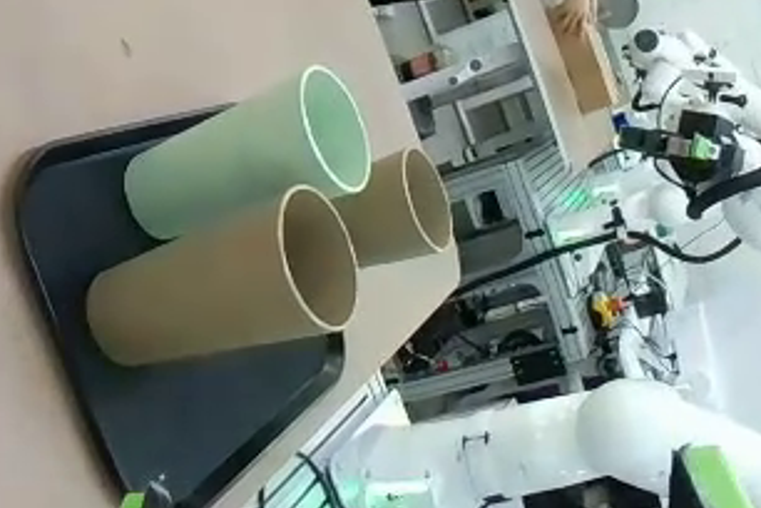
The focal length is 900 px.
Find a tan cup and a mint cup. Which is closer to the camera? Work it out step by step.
Tan cup: at (267, 275), depth ≈ 48.7 cm
Mint cup: at (299, 135), depth ≈ 55.3 cm
Comparison: 48.7 < 55.3
Closer: tan cup
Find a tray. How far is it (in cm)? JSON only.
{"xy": [182, 424], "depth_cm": 61.3}
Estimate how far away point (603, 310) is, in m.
2.760
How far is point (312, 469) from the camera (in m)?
1.027
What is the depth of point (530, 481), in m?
1.040
